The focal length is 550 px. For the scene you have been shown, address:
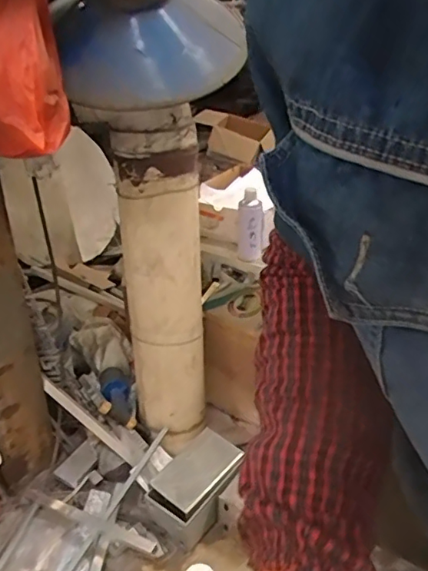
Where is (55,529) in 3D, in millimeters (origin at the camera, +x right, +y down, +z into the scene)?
(-408, 631, 1380)

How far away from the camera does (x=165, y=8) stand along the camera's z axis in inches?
43.76

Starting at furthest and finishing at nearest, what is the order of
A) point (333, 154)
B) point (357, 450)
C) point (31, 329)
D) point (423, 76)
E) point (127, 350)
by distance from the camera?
point (127, 350) > point (31, 329) > point (357, 450) > point (333, 154) > point (423, 76)

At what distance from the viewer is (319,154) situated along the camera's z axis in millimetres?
238

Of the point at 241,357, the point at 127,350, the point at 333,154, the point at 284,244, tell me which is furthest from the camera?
the point at 127,350

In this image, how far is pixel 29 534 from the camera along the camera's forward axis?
4.447 feet

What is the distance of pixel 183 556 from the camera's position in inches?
52.62

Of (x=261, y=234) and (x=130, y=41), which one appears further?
(x=261, y=234)

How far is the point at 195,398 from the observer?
5.135ft

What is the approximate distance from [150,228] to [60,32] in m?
0.458

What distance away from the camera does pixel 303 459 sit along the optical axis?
347mm

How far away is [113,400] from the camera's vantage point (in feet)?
5.149

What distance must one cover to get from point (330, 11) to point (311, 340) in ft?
0.758

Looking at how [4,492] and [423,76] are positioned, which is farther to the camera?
[4,492]

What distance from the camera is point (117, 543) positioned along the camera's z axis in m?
1.341

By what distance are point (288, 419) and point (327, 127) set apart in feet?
0.688

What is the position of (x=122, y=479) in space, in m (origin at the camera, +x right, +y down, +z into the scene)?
(-0.257, 0.545, 1.513)

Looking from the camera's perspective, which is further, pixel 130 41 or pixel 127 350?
pixel 127 350

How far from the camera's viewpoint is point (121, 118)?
3.806 feet

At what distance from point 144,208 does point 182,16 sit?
0.416 m

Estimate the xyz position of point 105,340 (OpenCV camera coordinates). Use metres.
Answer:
(-0.349, 0.177, 1.752)

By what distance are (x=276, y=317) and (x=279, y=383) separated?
0.167 feet

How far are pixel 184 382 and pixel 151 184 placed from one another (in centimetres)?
56.1
